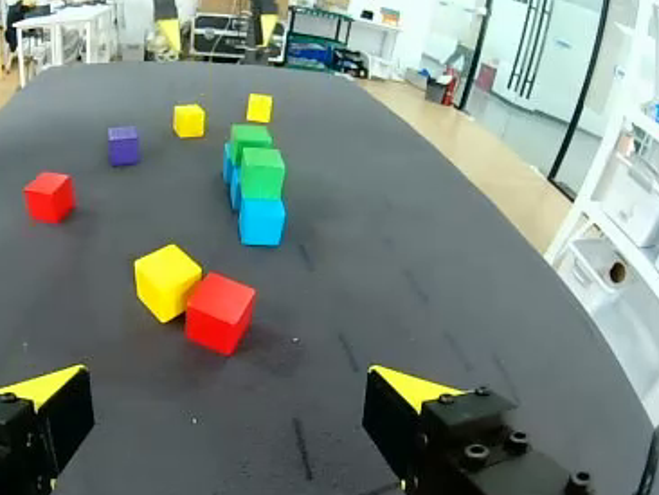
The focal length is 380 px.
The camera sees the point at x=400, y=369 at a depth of 23.4 cm.
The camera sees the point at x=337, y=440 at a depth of 18.5 cm.
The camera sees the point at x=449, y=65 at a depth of 443.8 cm.
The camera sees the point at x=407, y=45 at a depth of 452.4 cm.
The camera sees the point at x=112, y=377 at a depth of 17.2 cm.
